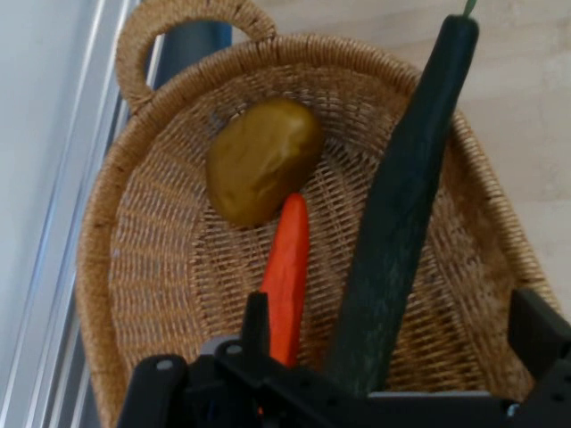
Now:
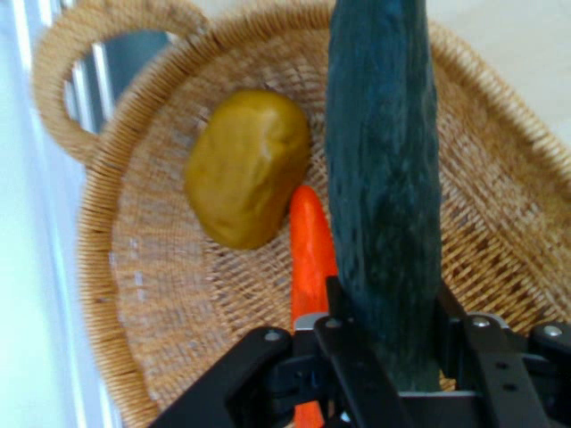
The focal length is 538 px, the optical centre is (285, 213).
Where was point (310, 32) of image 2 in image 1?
[351, 72]
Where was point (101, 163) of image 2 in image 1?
[147, 115]
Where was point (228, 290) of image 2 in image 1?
[207, 258]
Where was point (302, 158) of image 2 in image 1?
[309, 167]
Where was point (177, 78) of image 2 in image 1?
[235, 71]
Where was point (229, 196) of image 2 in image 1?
[242, 175]
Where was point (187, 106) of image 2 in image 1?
[232, 97]
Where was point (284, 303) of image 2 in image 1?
[251, 282]
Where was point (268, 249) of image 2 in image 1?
[254, 233]
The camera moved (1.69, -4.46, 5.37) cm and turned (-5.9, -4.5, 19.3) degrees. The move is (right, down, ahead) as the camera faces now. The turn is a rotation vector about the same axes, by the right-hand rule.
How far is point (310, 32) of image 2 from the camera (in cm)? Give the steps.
Match in image 1: (351, 72)
Lens distortion: small
Corrected for the turn = (351, 72) rotated by (5.9, 4.5, -19.3) degrees = (334, -12)
Parallax in y = -12 − 32 = -44 px
Pixels from centre = -12 − 213 = -225 px
Depth = (focal length × move down − pixels from centre × move ahead) ÷ parallax = (538 × (-4.46) − (-225) × 5.37) ÷ (-44) = (-2399.48 − (-1208.25)) ÷ (-44) = -1191.23 ÷ (-44) = 27.1 cm
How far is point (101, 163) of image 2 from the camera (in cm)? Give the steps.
Match in image 1: (147, 115)
Lens distortion: small
Corrected for the turn = (147, 115) rotated by (5.9, 4.5, -19.3) degrees = (155, 105)
Parallax in y = 105 − 163 = -58 px
Pixels from centre = 105 − 213 = -108 px
Depth = (focal length × move down − pixels from centre × move ahead) ÷ parallax = (538 × (-4.46) − (-108) × 5.37) ÷ (-58) = (-2399.48 − (-579.96)) ÷ (-58) = -1819.52 ÷ (-58) = 31.4 cm
